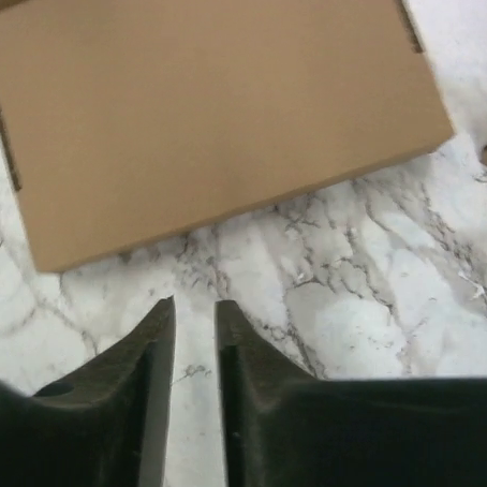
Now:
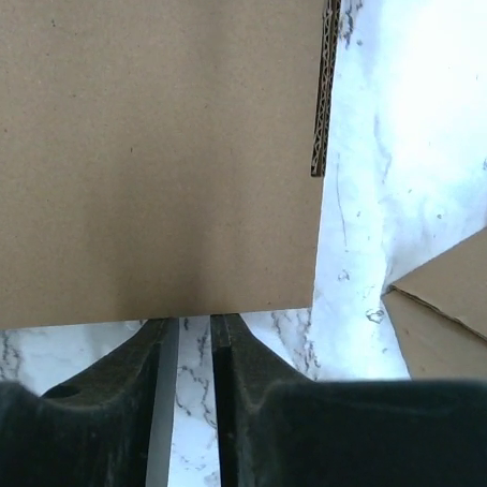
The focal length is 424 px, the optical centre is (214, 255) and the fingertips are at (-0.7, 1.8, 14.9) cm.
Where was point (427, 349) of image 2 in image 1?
out of view
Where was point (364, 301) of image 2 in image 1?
[467, 169]
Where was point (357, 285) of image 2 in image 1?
[455, 158]
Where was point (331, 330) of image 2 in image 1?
[450, 199]
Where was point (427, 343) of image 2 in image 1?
out of view
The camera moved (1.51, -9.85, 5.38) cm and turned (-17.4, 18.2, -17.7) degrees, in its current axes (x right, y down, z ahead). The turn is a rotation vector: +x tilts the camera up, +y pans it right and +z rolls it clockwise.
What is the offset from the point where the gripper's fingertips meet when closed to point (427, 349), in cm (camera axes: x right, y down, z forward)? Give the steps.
Match in image 1: out of view, so can't triangulate
Depth ≈ 15.9 cm
Right of the camera = (x − centre x) × depth / focal length = (427 − 214) × 15.9 / 424 = 8.0 cm
Down from the camera = (y − centre y) × depth / focal length = (349 − 255) × 15.9 / 424 = 3.5 cm
Offset = (right, down, depth) − fingertips = (8.0, 3.5, 15.9) − (-0.7, 1.8, 14.9) = (8.7, 1.7, 1.0) cm
Between the fingers? no
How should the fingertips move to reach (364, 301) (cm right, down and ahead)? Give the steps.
Match in image 1: (467, 169)
Lens distortion: small
Without the rotation = (467, 169) rotated by (17.4, -18.2, 17.7) degrees = (354, 106)
Parallax in y = 106 − 301 = -195 px
Pixels from centre = 106 − 255 = -149 px
Depth = (focal length × move down − pixels from centre × move ahead) / parallax = (424 × (-9.85) − (-149) × 5.38) / (-195) = (-4176.4 − (-801.62)) / (-195) = -3374.78 / (-195) = 17.3 cm
Right of the camera = (x − centre x) × depth / focal length = (364 − 214) × 17.3 / 424 = 6.1 cm
Down from the camera = (y − centre y) × depth / focal length = (301 − 255) × 17.3 / 424 = 1.9 cm
Offset = (right, down, depth) − fingertips = (6.1, 1.9, 17.3) − (-0.7, 1.8, 14.9) = (6.8, 0.1, 2.4) cm
Between the fingers? no
